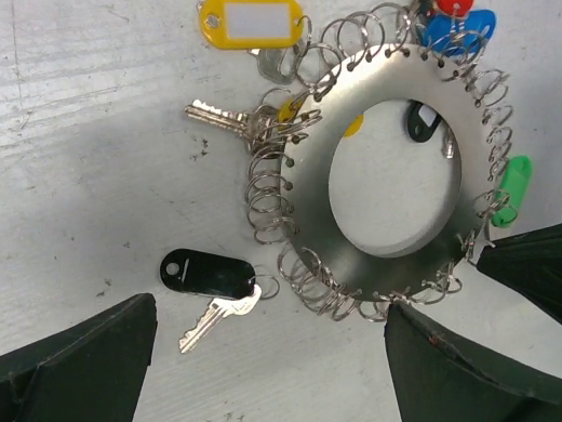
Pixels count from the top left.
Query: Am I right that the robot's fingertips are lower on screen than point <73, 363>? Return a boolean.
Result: False.
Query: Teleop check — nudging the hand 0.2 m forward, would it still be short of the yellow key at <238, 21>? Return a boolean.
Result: False
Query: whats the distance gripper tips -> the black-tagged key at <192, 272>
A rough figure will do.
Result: 0.07 m.
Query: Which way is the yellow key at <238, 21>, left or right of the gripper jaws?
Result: Left.
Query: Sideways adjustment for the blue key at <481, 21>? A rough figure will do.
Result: Right: 0.11 m.
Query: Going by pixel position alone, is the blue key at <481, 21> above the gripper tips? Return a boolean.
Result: True.
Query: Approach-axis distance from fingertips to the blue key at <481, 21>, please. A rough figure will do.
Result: 0.16 m.
